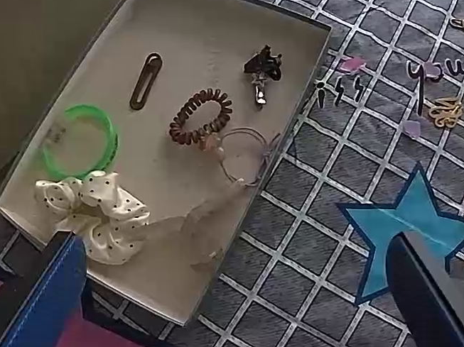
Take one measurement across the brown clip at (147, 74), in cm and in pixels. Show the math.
Actual span ≈ 6.5 cm
Edges: (132, 111), (157, 53)
Span in the image = √((157 - 132)² + (111 - 53)²) = 63 px
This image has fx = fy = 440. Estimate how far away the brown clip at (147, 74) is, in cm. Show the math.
Distance = focal length · actual span / span in the image = 440 · 6.5 / 63 = 45.4 cm
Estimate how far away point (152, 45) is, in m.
0.444
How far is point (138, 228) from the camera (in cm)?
35.1
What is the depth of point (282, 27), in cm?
42.3
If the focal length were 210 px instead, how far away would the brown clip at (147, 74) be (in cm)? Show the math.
Distance = focal length · actual span / span in the image = 210 · 6.5 / 63 = 21.7 cm
